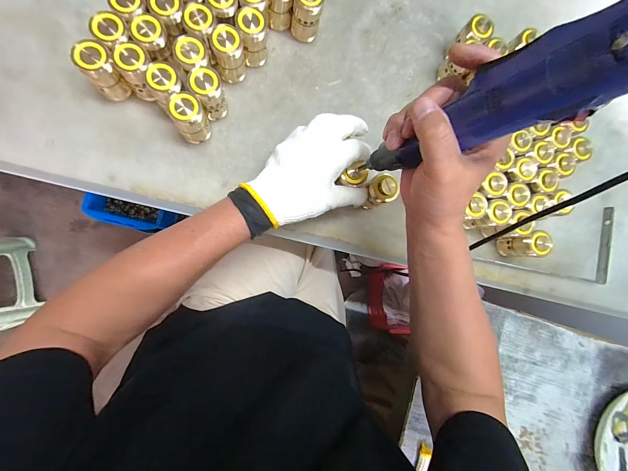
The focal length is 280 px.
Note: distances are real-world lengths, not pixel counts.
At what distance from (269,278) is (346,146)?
0.265 meters

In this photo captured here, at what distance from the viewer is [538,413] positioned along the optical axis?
0.445m

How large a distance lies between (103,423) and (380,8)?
62.1 cm

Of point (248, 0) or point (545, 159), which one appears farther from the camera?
point (545, 159)

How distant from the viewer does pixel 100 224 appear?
109.4 cm

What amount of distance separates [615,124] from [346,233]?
0.515 meters

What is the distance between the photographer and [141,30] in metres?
0.322

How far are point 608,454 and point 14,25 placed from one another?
1047 mm

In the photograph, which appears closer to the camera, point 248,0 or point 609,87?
point 609,87

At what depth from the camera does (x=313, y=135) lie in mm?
333

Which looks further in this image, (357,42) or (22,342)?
(357,42)

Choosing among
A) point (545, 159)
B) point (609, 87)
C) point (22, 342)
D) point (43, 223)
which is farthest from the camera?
point (43, 223)

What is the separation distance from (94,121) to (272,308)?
355 millimetres

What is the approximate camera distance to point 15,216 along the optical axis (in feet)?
3.537

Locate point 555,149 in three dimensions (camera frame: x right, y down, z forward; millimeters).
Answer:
(349, -124, 406)

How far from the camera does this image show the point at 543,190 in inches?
15.90

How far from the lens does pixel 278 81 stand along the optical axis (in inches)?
16.03

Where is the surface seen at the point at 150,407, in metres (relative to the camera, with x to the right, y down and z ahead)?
(-0.164, 0.171, 0.281)

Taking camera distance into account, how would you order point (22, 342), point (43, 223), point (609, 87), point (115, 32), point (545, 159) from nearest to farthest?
point (609, 87) → point (22, 342) → point (115, 32) → point (545, 159) → point (43, 223)

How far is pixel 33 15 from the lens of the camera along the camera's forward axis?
1.148 ft

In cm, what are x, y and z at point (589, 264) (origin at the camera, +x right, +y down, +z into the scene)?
(46.3, 4.9, 47.2)

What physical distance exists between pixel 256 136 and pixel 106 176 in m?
0.203

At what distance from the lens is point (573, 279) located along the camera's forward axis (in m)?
0.457
